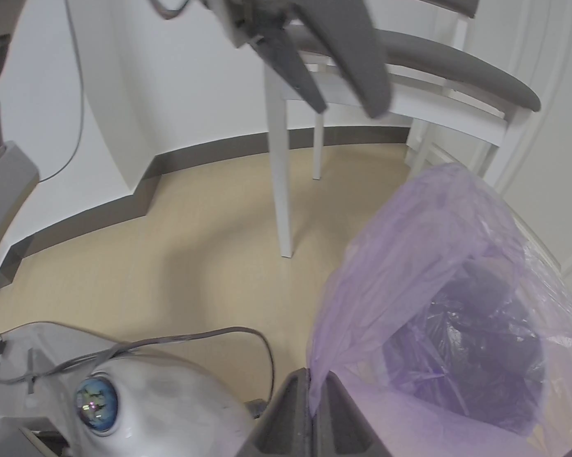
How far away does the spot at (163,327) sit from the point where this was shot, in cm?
The depth is 41.0 centimetres.
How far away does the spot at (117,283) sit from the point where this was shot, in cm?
The depth is 50.2 centimetres.
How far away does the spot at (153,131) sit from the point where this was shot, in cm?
The depth is 76.2 centimetres.
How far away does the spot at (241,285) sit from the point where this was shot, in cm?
The depth is 47.4 centimetres.
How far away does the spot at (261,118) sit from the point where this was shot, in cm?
The depth is 83.4 centimetres.
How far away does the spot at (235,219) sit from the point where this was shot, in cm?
The depth is 63.7 centimetres.
